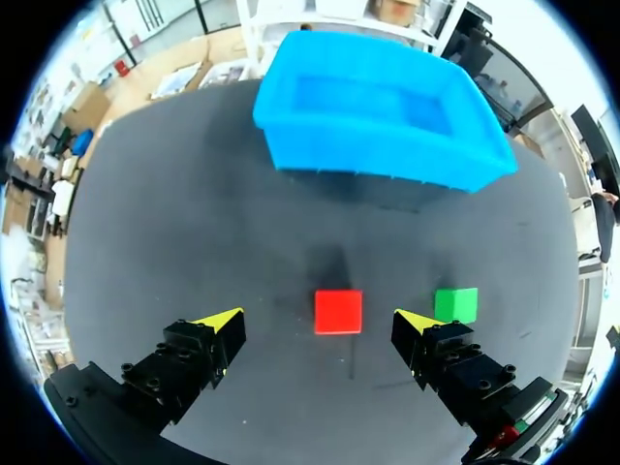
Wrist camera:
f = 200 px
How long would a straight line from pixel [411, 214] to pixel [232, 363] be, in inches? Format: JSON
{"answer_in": 8.0}
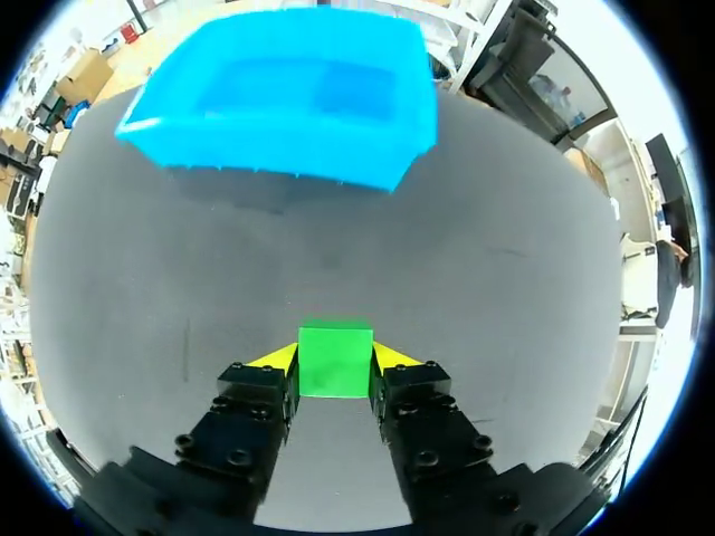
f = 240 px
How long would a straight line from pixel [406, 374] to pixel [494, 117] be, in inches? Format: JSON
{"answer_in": 10.9}
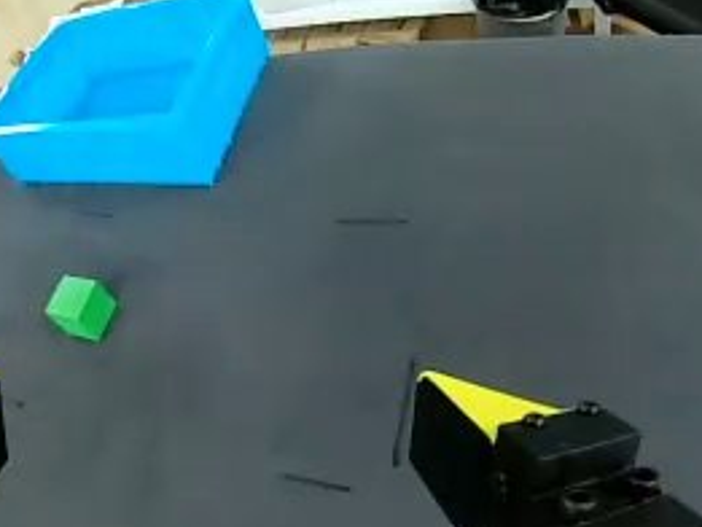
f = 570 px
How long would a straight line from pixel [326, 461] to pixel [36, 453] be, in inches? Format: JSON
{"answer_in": 7.2}
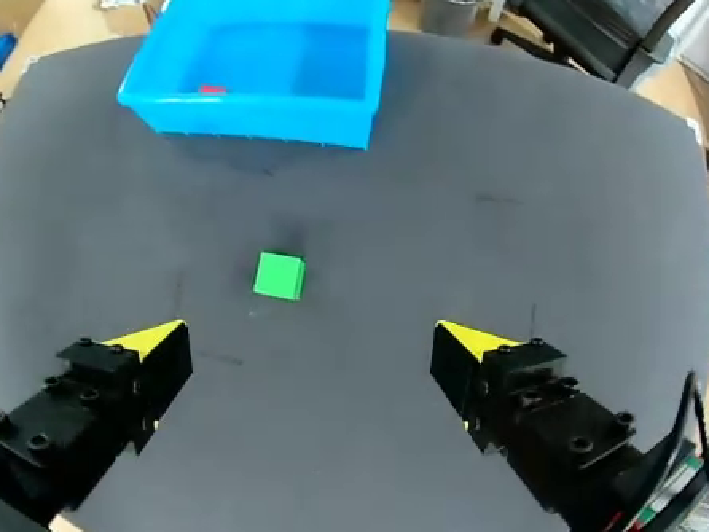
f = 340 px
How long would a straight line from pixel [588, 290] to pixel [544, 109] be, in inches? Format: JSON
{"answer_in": 7.2}
